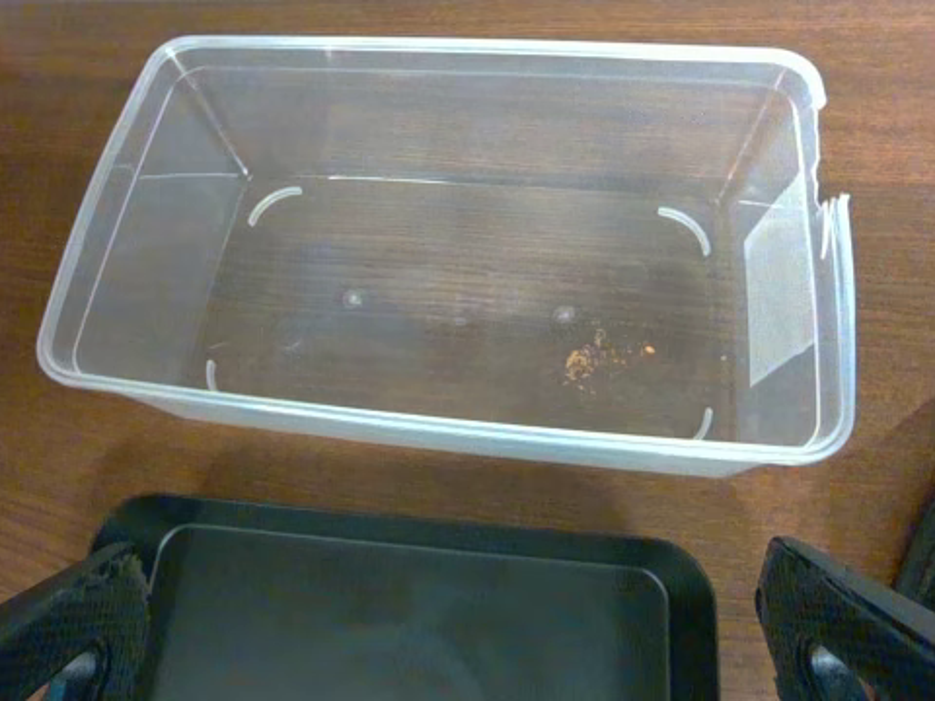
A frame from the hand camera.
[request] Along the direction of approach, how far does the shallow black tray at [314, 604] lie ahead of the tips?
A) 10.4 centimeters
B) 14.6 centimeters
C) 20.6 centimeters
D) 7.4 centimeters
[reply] B
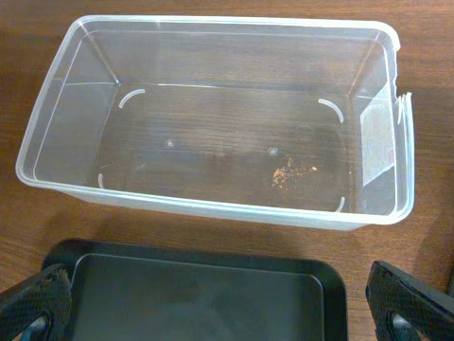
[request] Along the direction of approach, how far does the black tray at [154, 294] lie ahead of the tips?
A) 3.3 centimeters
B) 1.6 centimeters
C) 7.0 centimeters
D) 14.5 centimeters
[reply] D
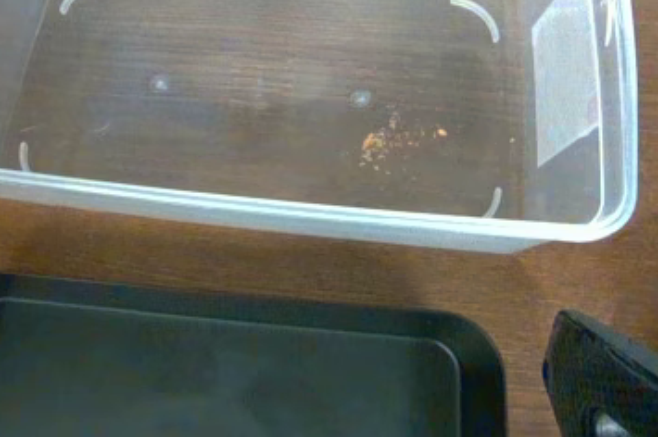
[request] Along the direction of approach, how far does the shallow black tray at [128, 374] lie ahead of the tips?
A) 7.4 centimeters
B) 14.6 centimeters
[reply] B
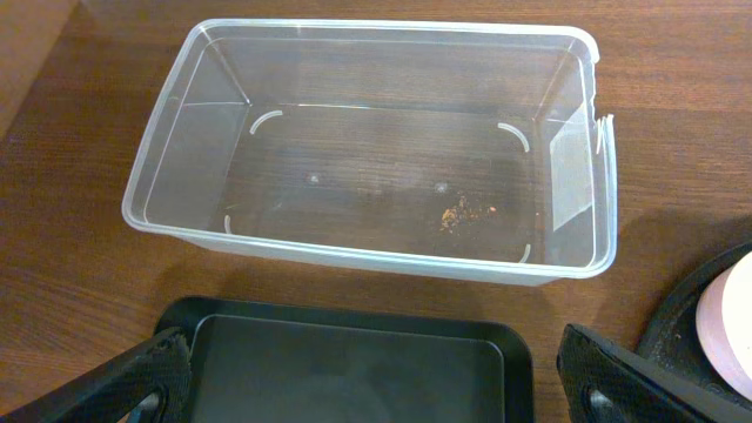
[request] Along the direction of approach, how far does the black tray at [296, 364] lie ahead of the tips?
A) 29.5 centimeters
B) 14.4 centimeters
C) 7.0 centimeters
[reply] B
